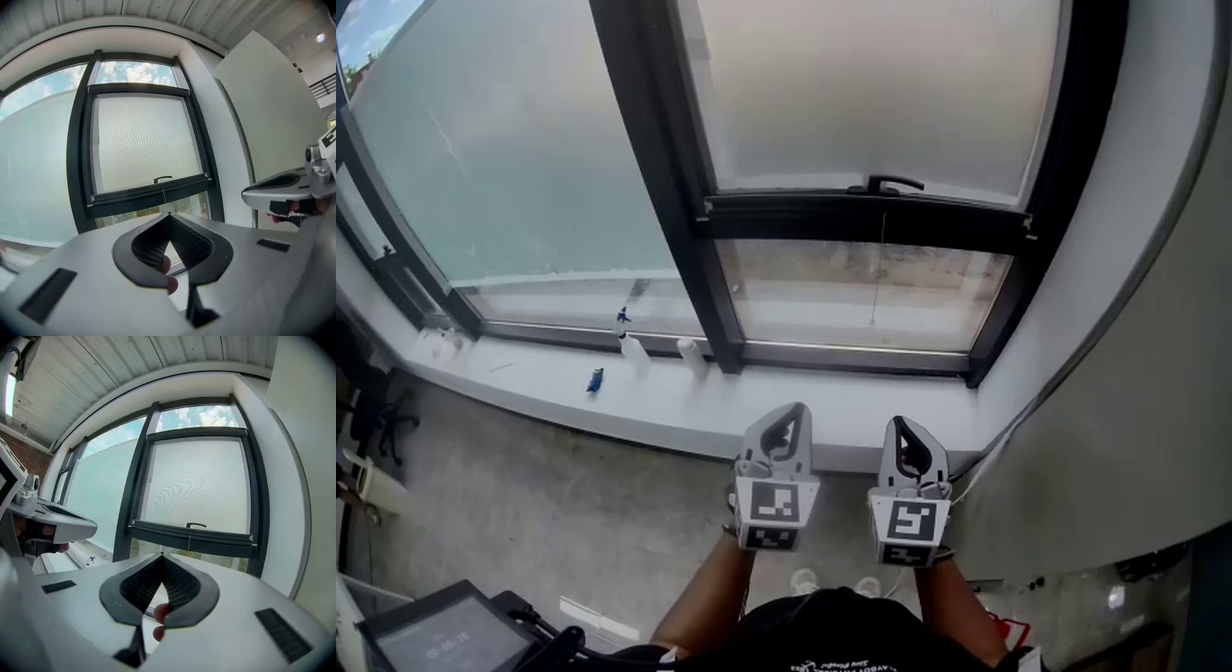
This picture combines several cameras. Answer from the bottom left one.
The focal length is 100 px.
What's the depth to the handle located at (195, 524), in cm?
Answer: 60.8 cm.
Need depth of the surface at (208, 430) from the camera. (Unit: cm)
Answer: 62.9 cm.
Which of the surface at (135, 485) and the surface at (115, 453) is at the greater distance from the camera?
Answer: The surface at (115, 453).
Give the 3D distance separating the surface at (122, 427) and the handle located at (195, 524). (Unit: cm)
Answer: 162.0 cm.
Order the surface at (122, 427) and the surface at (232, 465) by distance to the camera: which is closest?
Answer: The surface at (232, 465).
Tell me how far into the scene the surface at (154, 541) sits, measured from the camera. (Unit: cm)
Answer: 61.6 cm.
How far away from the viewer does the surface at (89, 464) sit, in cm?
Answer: 118.6 cm.
